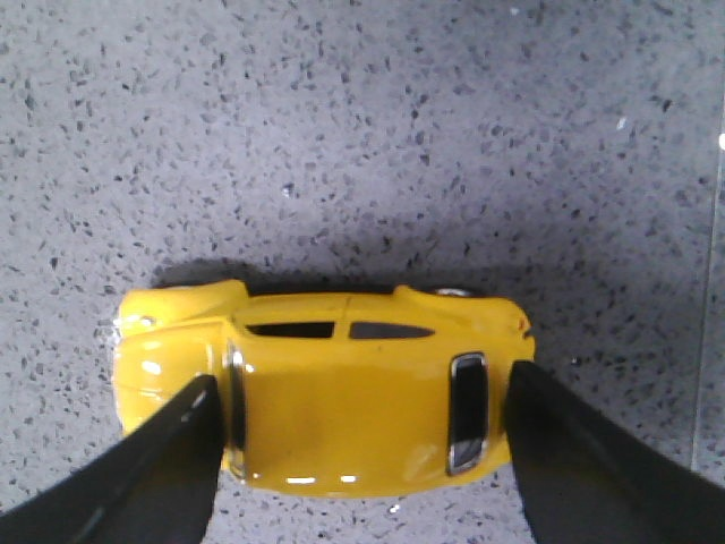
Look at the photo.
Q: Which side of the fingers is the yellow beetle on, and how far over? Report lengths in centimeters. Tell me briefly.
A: About 0.4 cm left, I think.
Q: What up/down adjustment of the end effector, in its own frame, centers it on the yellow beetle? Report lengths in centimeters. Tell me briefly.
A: Nudge it 0.7 cm up.
